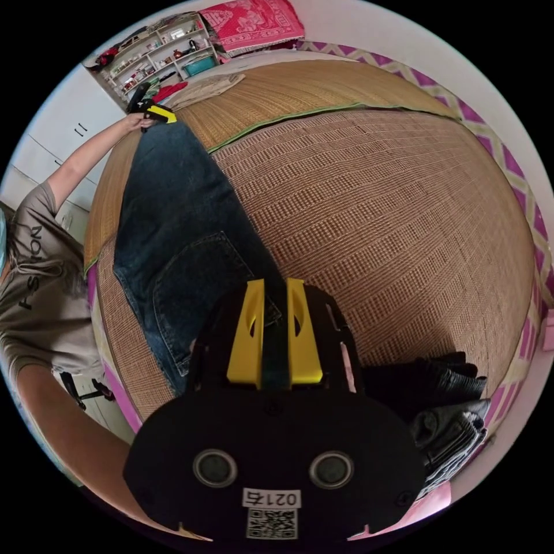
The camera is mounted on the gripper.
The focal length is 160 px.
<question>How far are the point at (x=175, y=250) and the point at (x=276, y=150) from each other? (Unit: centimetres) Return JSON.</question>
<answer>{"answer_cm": 33.5}</answer>
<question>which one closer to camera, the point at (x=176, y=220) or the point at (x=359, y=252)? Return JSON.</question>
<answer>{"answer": "point at (x=359, y=252)"}</answer>
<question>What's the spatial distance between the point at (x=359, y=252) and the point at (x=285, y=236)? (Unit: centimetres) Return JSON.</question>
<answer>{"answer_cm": 13.8}</answer>
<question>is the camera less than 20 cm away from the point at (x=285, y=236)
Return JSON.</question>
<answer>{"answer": false}</answer>
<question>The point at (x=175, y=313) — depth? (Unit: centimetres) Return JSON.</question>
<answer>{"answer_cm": 28.6}</answer>
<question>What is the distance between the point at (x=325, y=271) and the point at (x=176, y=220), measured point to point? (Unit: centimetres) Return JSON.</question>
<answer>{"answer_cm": 33.8}</answer>
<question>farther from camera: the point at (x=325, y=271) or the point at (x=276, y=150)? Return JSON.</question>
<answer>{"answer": "point at (x=276, y=150)"}</answer>
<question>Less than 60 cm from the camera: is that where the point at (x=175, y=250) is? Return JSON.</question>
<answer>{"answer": true}</answer>
